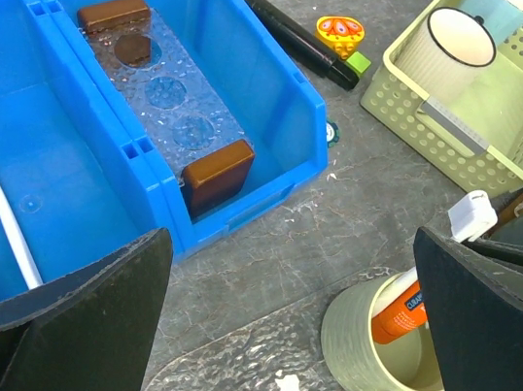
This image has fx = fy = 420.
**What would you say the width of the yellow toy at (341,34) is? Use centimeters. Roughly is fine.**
~5 centimeters

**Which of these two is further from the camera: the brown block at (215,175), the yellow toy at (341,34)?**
the yellow toy

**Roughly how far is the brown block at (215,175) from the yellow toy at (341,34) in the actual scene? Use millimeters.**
~276 millimeters

